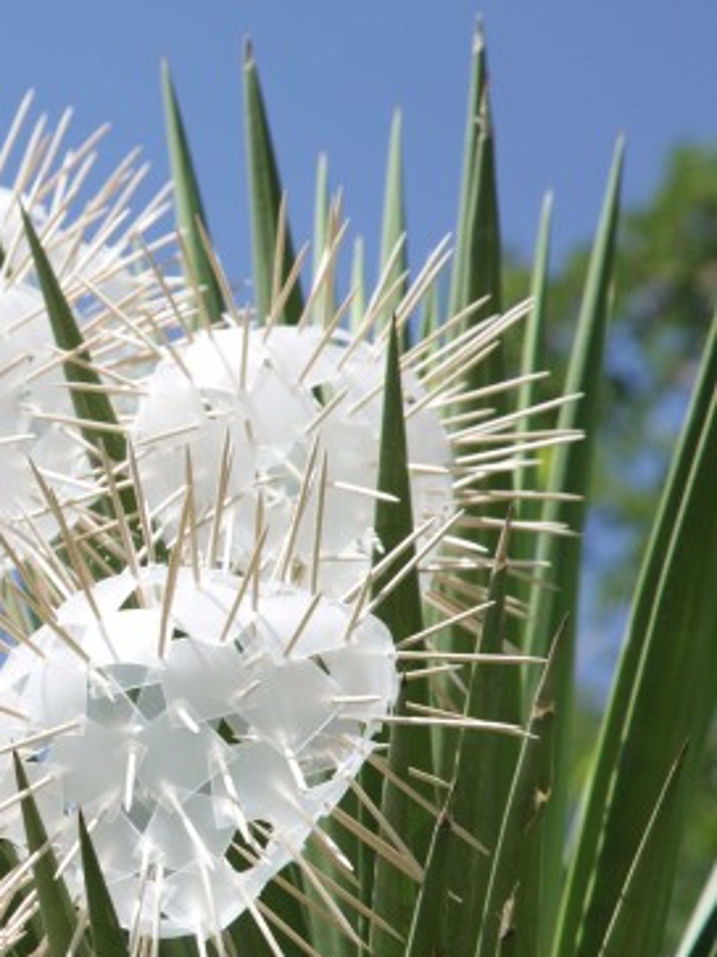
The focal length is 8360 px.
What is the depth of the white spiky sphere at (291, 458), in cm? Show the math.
Edges: (132, 458), (452, 458)
Actual size: about 12.0 cm
Apparent size = 452 - 132 = 320 px
Depth = focal length * actual size / apparent size = 8360 * 12.0 / 320 = 313.5 cm
